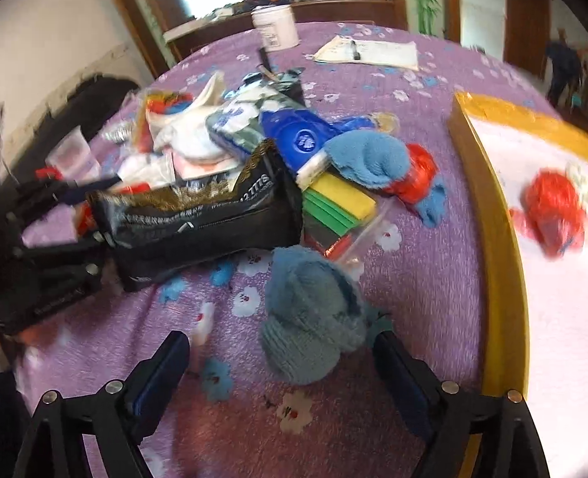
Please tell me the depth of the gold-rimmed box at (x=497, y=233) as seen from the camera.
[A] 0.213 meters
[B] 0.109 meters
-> [B]
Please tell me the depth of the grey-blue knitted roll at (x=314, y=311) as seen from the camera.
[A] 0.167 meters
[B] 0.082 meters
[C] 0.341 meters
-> [B]
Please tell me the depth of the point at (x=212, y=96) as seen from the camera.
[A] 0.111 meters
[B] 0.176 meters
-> [B]
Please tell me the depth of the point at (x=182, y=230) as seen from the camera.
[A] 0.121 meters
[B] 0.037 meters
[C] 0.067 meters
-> [A]
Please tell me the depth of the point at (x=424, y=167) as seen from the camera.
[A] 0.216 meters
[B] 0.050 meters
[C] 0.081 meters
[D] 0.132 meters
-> [D]
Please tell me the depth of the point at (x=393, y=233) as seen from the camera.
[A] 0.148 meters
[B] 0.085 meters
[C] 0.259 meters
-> [A]
